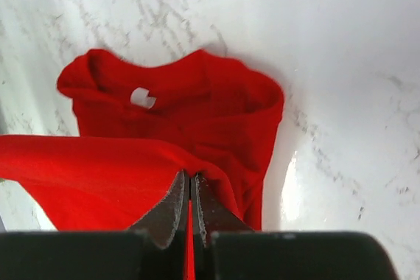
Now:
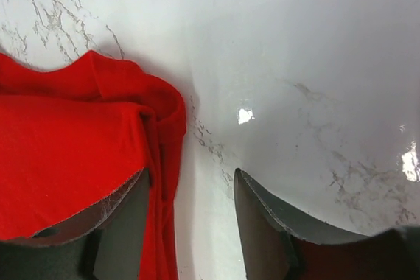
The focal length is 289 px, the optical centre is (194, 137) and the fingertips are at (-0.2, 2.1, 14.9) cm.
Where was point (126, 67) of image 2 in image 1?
[232, 65]
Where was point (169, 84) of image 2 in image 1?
[272, 79]
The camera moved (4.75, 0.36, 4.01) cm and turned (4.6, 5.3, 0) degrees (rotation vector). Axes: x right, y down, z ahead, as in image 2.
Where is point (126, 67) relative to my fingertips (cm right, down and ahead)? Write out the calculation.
Same point in image 1: (232, 65)
Lens distortion: small
Corrected for the turn = (232, 65) rotated by (-4.6, -5.3, 0) degrees = (205, 90)
Shift in x = 205 − 126 = 79 px
Pixels from centre = 205 − 194 = 11 px
Depth = (focal length × move right − pixels from centre × move ahead) / shift = (289 × 4.75 − 11 × 4.01) / 79 = (1372.75 − 44.11) / 79 = 1328.64 / 79 = 16.8 cm
Right of the camera = (x − centre x) × depth / focal length = (126 − 194) × 16.8 / 289 = -4.0 cm
Down from the camera = (y − centre y) × depth / focal length = (67 − 137) × 16.8 / 289 = -4.1 cm
Offset = (right, down, depth) − fingertips = (-4.0, -4.1, 16.8) − (-0.2, 2.1, 14.9) = (-3.8, -6.2, 1.9) cm
Between the fingers? no
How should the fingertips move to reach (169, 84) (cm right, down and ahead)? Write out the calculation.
Same point in image 1: (272, 79)
Lens distortion: small
Corrected for the turn = (272, 79) rotated by (-4.6, -5.3, 0) degrees = (243, 104)
Shift in x = 243 − 169 = 74 px
Pixels from centre = 243 − 194 = 49 px
Depth = (focal length × move right − pixels from centre × move ahead) / shift = (289 × 4.75 − 49 × 4.01) / 74 = (1372.75 − 196.49) / 74 = 1176.26 / 74 = 15.9 cm
Right of the camera = (x − centre x) × depth / focal length = (169 − 194) × 15.9 / 289 = -1.4 cm
Down from the camera = (y − centre y) × depth / focal length = (84 − 137) × 15.9 / 289 = -2.9 cm
Offset = (right, down, depth) − fingertips = (-1.4, -2.9, 15.9) − (-0.2, 2.1, 14.9) = (-1.2, -5.0, 1.0) cm
Between the fingers? no
